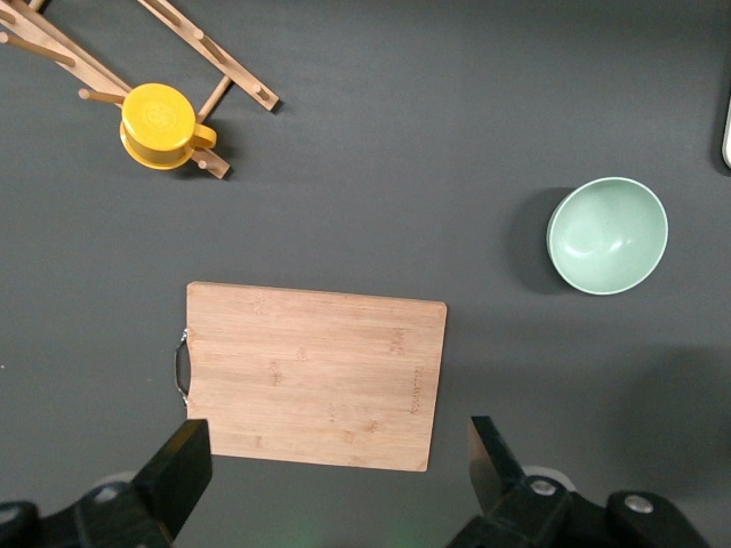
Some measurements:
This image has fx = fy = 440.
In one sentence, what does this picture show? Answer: It shows a top-down view of a cutting board, a light green bowl and a yellow mug on a peg rack, all on a grey surface.
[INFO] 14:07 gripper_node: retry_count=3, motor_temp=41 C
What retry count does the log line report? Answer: The log line reports a retry count of 3.
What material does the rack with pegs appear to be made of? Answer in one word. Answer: Wood
distance camera the surface at (x=503, y=111)
(Unit: cm) Answer: 52.8 centimetres
What's the straight distance from the surface at (x=576, y=291) over to the board seen at (x=314, y=376), in cm? Answer: 35.7 centimetres
Depth to the surface at (x=457, y=207), please. (Unit: cm) Answer: 55.0 centimetres
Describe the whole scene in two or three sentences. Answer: Several kitchen items are spread out on a plain dark grey surface, seen from above. There is a rectangular cutting board with a metal handle, a pale green bowl to its right, and a yellow mug hanging upside down on a rack with pegs at the upper left. Black gripper parts show along the bottom edge.
